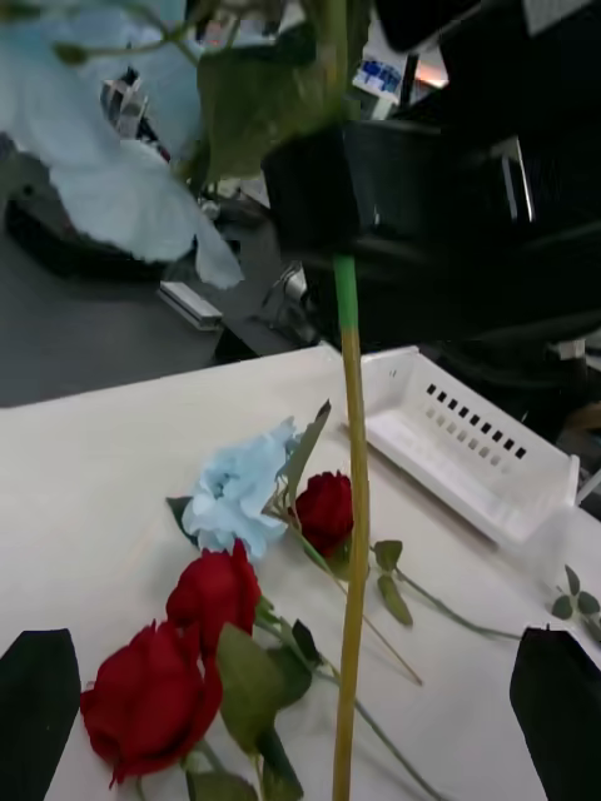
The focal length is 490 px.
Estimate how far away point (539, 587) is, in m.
0.678
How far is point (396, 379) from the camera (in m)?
0.957
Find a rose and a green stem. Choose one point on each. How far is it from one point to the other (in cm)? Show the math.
Rose: at (155, 698), depth ≈ 27.6 cm
Green stem: at (381, 735), depth ≈ 38.3 cm
Gap in the image plane ≈ 17.4 cm
Depth gap = 38.3 − 27.6 = 10.7 cm
Straight-line distance = √(gap in the image plane² + depth gap²) = √(17.4² + 10.7²) = 20.4 cm
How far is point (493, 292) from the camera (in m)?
0.131
